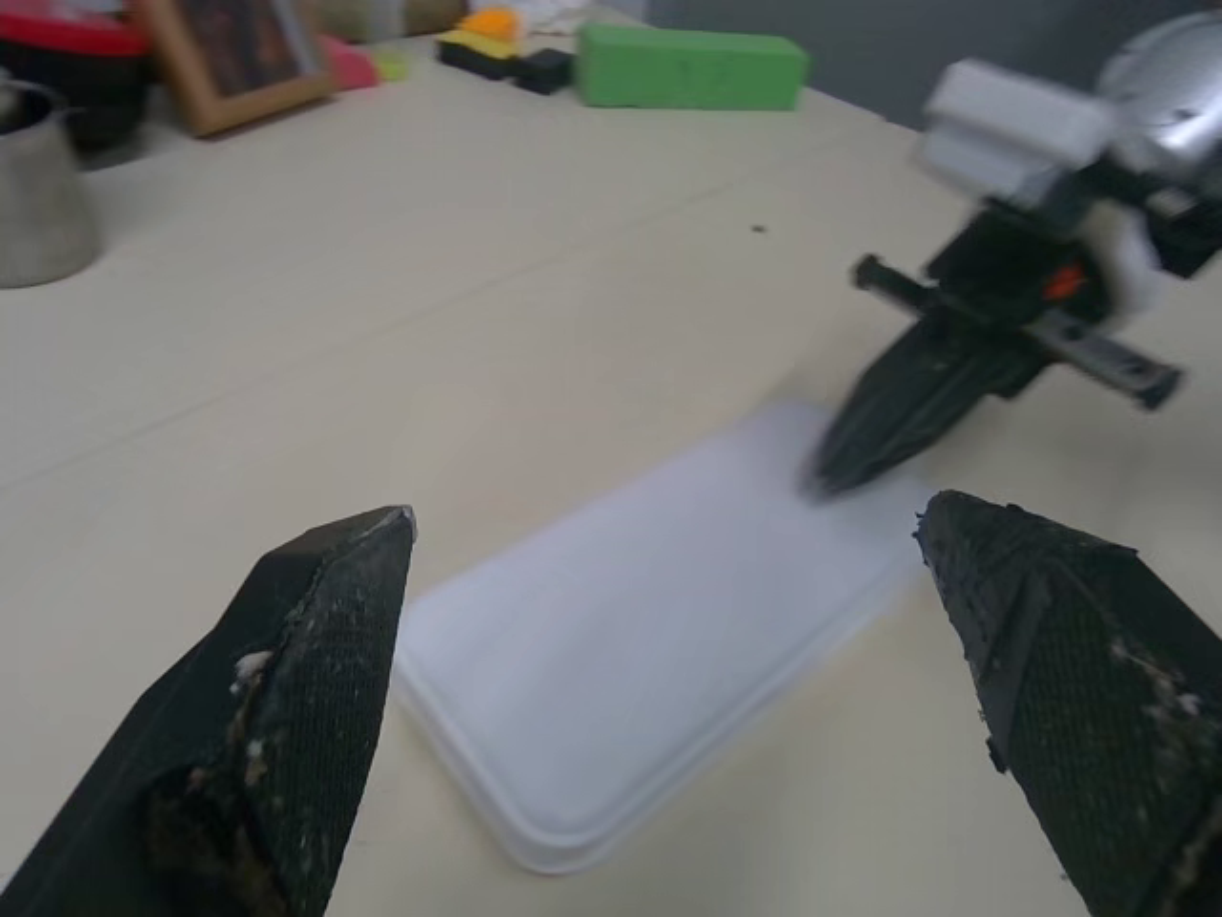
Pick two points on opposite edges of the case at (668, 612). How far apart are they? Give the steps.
True size ≈ 9.5 cm
Endpoints: (579, 509), (754, 711)
Size in pixels = sqrt((754 - 579)^2 + (711 - 509)^2) = 267 px
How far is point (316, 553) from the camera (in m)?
0.077
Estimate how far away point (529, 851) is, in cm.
20.1
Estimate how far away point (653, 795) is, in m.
0.215
